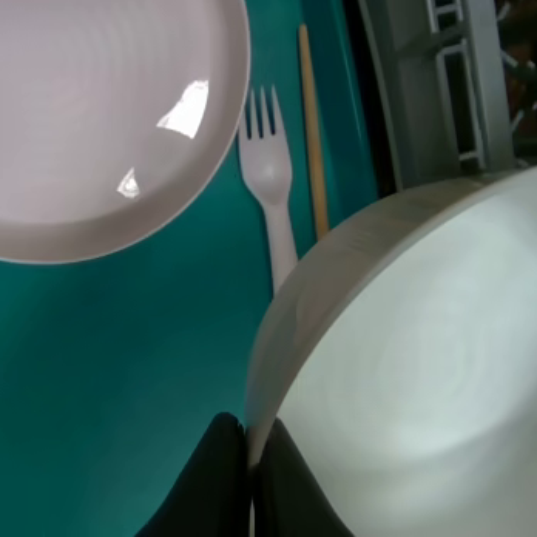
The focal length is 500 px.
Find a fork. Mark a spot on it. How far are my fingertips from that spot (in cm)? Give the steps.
Where the fingertips would meet: pixel (243, 438), depth ≈ 9.5 cm
Fork: pixel (266, 159), depth ≈ 24.8 cm
Forward = object depth − fingertip depth = 24.8 − 9.5 = 15.3 cm
Right of the fingertips ≈ 1.0 cm
Down from the fingertips ≈ -8.4 cm
Distance = √(forward² + right² + down²) = √(15.3² + 1.0² + (-8.4)²) = 17.5 cm
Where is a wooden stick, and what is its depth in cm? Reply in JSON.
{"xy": [314, 142], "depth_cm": 25.2}
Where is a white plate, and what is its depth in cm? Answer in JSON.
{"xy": [25, 104], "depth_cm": 22.9}
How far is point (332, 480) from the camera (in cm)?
13.2
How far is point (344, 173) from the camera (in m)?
0.256
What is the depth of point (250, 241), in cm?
26.0
